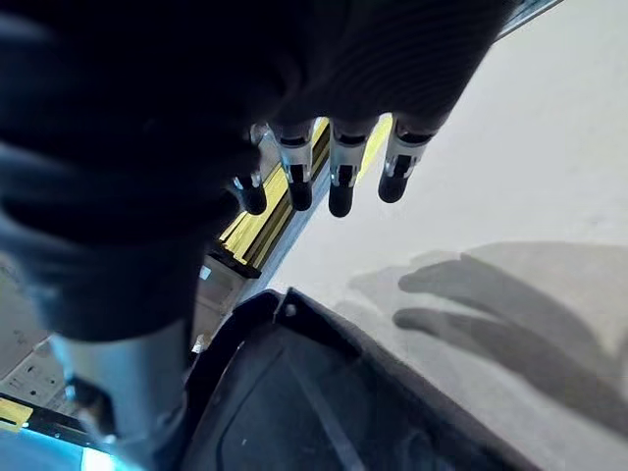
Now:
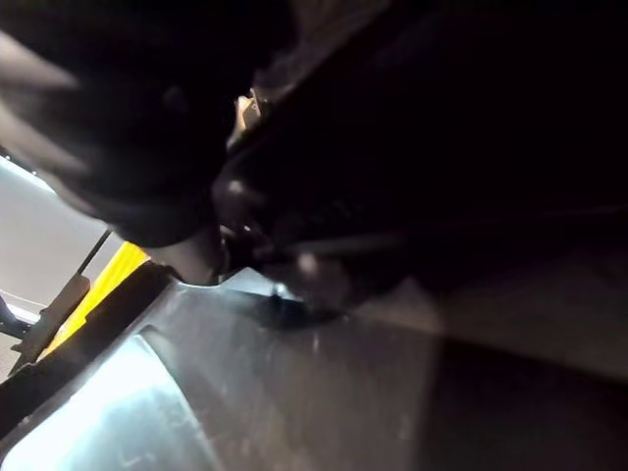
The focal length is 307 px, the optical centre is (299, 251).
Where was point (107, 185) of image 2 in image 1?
on the gripper
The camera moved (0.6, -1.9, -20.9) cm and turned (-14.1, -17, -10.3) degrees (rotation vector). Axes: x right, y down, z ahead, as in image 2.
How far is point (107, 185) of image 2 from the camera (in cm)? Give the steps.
Same point in image 1: it moves with the camera, so can't triangulate
Estimated depth: about 5.0 cm
